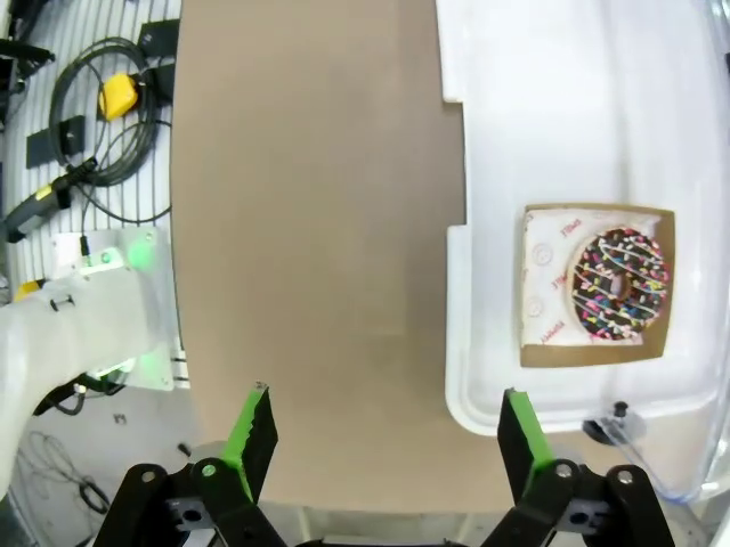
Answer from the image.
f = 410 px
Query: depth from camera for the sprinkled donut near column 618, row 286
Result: around 28.8 cm
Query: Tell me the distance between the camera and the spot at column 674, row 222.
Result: around 27.7 cm
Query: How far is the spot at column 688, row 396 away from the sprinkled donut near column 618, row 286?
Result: around 16.9 cm
